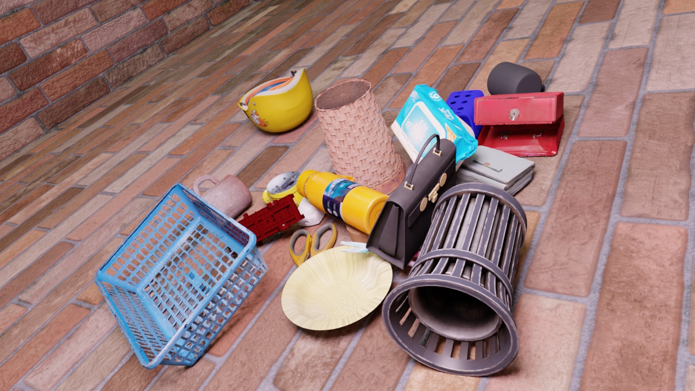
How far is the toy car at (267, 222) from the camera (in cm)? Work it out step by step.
Edges: (242, 225), (293, 195)
Physical span ≈ 11.9 cm
Span in the image = √((293 - 242)² + (225 - 195)²) = 59 px
Focal length ≈ 500 px
Distance from the camera = focal length · physical span / span in the image = 500 · 11.9 / 59 = 100.8 cm
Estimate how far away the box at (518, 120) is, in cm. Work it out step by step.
Edges: (475, 123), (564, 123)
Physical span ≈ 17.7 cm
Span in the image = 564 - 475 = 89 px
Distance from the camera = focal length · physical span / span in the image = 500 · 17.7 / 89 = 99.4 cm
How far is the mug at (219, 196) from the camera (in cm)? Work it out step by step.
Edges: (202, 175), (248, 207)
Physical span ≈ 12.7 cm
Span in the image = √((248 - 202)² + (207 - 175)²) = 56 px
Distance from the camera = focal length · physical span / span in the image = 500 · 12.7 / 56 = 113.4 cm
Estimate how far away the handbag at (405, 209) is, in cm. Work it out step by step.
Edges: (448, 140), (384, 259)
Physical span ≈ 20.9 cm
Span in the image = √((448 - 384)² + (259 - 140)²) = 135 px
Distance from the camera = focal length · physical span / span in the image = 500 · 20.9 / 135 = 77.4 cm
